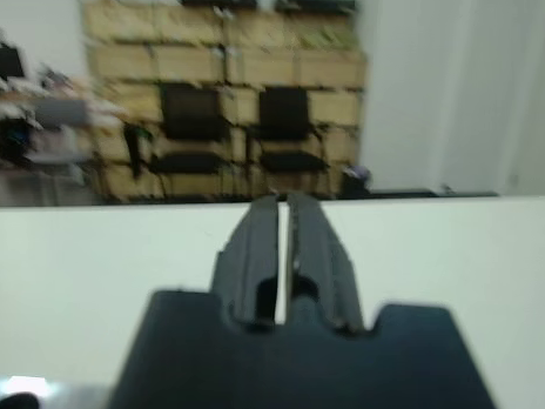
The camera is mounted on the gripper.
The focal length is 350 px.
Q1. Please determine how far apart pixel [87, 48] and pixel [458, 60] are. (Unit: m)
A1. 2.76

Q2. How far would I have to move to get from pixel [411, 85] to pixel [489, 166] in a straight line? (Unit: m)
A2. 0.85

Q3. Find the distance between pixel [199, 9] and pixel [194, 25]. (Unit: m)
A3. 0.11

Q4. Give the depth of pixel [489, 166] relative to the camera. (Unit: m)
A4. 2.63

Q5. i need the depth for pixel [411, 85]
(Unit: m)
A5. 2.59

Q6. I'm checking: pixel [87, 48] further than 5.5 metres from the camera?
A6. no

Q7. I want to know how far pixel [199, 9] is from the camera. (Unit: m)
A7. 2.72

